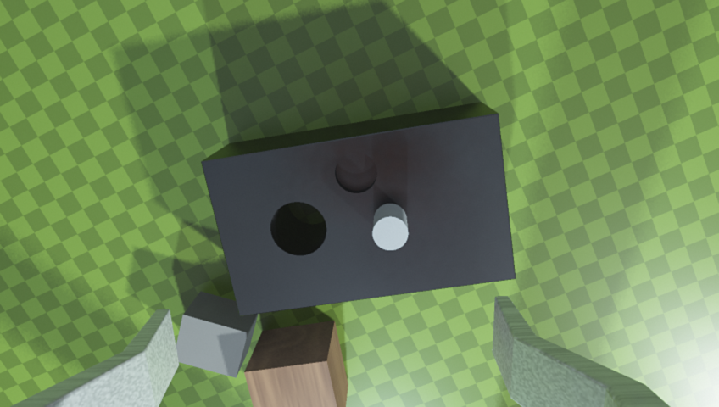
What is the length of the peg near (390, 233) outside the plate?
2 centimeters
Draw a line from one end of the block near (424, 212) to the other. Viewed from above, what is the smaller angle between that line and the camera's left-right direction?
10°
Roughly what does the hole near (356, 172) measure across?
2 centimeters
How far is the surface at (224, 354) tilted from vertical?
90°
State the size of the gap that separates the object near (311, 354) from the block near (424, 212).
4 centimeters
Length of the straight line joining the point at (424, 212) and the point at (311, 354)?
11 centimeters
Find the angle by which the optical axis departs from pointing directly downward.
16°
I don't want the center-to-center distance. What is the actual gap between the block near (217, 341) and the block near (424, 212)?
2 centimeters
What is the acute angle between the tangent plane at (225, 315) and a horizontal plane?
90°
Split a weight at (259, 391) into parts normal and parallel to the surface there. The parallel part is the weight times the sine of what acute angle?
0°
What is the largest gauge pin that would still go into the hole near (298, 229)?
3 centimeters
